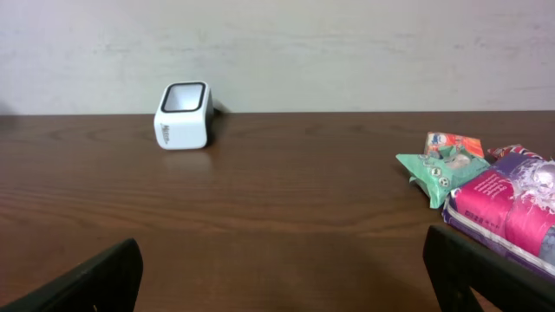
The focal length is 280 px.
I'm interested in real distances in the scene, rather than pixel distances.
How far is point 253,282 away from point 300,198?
0.131 m

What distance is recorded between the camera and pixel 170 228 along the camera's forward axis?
0.332 m

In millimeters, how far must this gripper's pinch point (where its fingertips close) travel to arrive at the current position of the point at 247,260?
210

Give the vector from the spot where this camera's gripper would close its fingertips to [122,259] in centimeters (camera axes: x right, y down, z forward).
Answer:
(-4.6, -0.3, -1.0)

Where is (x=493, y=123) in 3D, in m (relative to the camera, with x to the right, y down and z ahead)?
(0.410, -0.059, 0.521)

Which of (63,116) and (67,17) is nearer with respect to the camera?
(67,17)

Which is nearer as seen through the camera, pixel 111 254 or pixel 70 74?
pixel 111 254

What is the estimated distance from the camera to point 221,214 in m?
0.349

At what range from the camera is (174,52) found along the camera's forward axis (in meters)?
0.560

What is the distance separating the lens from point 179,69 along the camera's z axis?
578 mm

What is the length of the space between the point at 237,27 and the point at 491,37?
0.459m

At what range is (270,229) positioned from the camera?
325 millimetres

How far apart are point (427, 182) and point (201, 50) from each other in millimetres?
461

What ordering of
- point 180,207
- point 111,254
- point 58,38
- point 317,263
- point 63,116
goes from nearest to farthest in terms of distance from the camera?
point 111,254, point 317,263, point 180,207, point 58,38, point 63,116

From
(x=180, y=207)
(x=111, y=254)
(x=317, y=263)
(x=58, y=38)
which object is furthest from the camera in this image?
(x=58, y=38)

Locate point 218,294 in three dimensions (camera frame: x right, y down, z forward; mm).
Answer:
(-53, 129, 259)

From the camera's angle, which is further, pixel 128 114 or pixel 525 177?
pixel 128 114

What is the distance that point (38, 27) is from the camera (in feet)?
1.848

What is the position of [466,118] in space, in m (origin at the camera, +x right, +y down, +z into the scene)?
(0.374, -0.071, 0.544)

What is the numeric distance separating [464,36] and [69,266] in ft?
2.220

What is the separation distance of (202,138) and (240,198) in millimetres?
149

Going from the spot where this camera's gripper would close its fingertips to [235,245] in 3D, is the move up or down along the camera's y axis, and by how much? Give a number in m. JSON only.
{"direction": "down", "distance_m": 0.064}

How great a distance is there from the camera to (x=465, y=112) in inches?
22.34

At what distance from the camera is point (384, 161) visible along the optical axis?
0.433 meters

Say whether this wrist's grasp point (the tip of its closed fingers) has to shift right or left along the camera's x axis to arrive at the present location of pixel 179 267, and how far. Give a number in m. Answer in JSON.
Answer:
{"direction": "left", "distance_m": 0.098}

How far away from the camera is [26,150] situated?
1.696ft

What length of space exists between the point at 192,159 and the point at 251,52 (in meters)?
0.240
